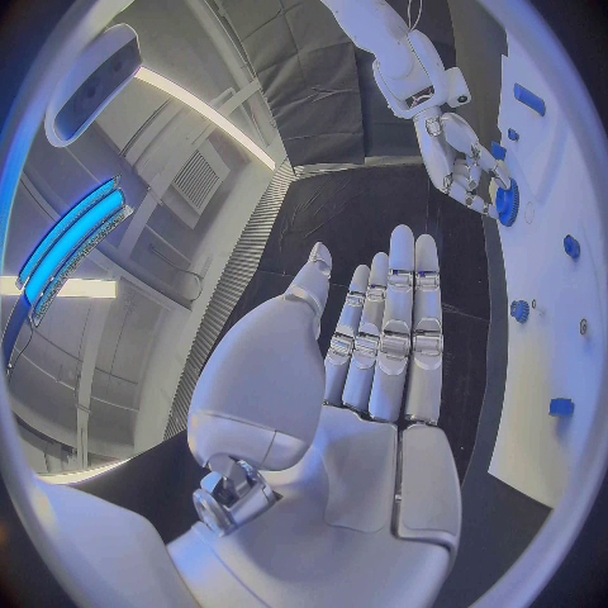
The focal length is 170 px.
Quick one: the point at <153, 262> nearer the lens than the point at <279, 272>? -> nope
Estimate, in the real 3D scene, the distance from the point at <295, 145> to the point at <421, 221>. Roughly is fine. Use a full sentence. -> The distance separating the point at <295, 145> and the point at <421, 221> is roughly 1.0 m.
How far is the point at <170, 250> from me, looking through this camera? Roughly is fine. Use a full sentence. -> Relative to the camera, the point at <170, 250> sits at a depth of 1.6 m.
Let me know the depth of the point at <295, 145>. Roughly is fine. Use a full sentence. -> In this image, the depth of the point at <295, 145> is roughly 1.1 m.
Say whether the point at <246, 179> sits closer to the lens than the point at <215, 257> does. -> nope
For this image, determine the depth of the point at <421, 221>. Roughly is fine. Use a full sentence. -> The camera sees the point at <421, 221> at a depth of 0.8 m.
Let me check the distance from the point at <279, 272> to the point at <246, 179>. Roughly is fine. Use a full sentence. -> Going straight from the point at <279, 272> to the point at <246, 179> covers 1.7 m.
